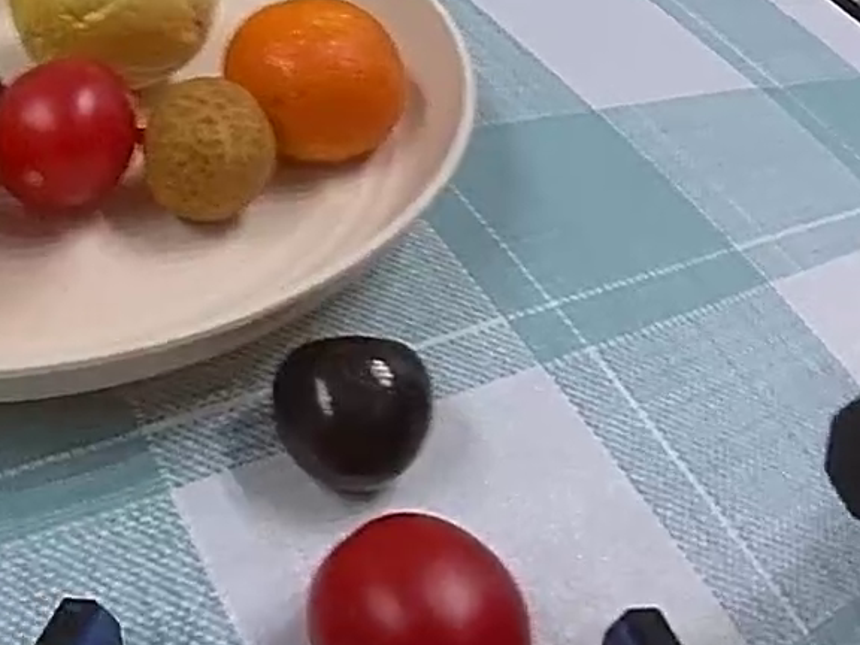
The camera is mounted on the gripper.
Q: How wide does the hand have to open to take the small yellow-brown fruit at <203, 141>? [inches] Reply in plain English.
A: The breadth of the small yellow-brown fruit at <203, 141> is about 1.0 inches.
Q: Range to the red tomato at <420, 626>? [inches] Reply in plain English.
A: The red tomato at <420, 626> appears at a camera distance of 4.4 inches.
